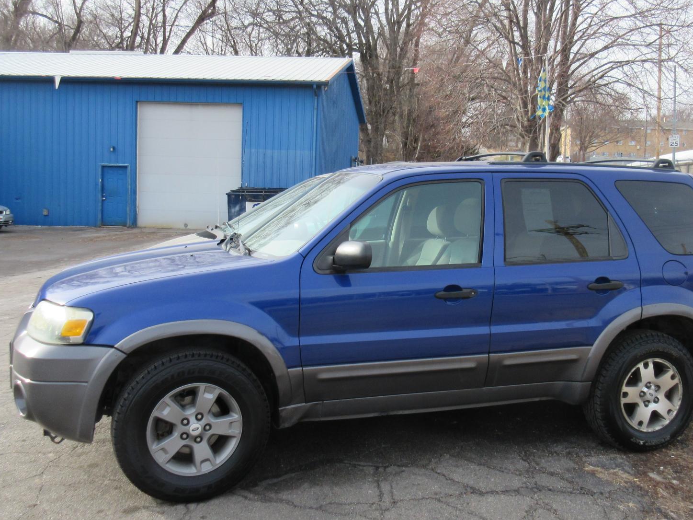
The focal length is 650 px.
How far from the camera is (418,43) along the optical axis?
38.3 meters

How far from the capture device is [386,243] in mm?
3767

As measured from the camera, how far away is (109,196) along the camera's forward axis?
73.7 feet

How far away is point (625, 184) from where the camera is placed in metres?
4.16

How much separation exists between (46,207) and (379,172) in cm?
2166

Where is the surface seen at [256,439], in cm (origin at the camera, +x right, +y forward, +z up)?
(-46, 348, -94)

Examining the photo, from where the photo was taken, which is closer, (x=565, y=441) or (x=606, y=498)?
(x=606, y=498)

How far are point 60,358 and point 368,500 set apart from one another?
5.59 ft

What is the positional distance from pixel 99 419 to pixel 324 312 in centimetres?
125

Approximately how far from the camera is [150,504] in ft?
11.3

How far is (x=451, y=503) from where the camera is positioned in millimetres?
3430

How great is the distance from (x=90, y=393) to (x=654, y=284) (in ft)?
10.7

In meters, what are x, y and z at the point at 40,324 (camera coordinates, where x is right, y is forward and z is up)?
(-1.55, 3.42, -0.33)

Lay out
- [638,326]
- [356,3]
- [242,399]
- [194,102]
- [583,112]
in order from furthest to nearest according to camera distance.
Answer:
1. [356,3]
2. [583,112]
3. [194,102]
4. [638,326]
5. [242,399]

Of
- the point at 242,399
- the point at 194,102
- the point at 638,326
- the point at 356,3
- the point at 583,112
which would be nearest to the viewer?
the point at 242,399

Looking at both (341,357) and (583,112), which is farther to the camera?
(583,112)

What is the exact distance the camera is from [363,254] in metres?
3.38

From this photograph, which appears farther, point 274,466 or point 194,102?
point 194,102

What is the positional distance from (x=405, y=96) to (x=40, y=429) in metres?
41.6

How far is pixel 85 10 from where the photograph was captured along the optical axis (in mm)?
43957

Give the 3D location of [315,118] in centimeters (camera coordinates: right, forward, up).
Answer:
(-99, 2136, 465)

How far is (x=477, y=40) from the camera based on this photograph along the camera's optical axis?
25163mm

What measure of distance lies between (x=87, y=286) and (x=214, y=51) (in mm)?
44979
